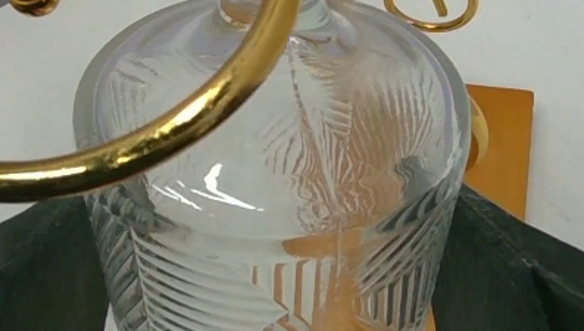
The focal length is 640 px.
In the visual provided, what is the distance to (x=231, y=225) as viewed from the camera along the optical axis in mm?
85

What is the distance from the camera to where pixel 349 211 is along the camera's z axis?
0.087m

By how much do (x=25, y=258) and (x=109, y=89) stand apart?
28mm

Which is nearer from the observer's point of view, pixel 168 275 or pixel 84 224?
pixel 168 275

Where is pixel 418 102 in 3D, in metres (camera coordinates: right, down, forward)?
(0.019, -0.010, 0.096)

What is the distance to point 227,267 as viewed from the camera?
0.292 feet

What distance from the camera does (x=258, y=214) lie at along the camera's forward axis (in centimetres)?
8.5

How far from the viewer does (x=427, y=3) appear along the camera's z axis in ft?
1.558

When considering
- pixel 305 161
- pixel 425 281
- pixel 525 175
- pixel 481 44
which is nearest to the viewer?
pixel 305 161

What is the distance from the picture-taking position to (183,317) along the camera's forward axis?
0.099 metres

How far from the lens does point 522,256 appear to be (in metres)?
0.095

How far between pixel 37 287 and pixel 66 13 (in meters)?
0.495

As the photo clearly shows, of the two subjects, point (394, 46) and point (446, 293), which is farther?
point (446, 293)

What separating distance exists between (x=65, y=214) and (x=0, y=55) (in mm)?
482

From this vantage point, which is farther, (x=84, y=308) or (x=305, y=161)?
(x=84, y=308)

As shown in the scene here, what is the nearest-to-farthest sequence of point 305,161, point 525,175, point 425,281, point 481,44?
point 305,161 < point 425,281 < point 525,175 < point 481,44

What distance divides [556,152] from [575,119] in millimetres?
27

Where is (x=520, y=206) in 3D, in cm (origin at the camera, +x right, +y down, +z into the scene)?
(13.4, 2.4, 38.1)

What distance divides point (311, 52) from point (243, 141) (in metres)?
0.017

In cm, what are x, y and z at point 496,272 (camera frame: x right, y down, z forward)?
(3.2, 1.6, 10.1)

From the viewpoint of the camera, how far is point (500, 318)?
0.328ft

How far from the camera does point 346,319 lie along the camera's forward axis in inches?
3.89

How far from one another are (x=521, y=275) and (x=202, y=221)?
1.77 inches
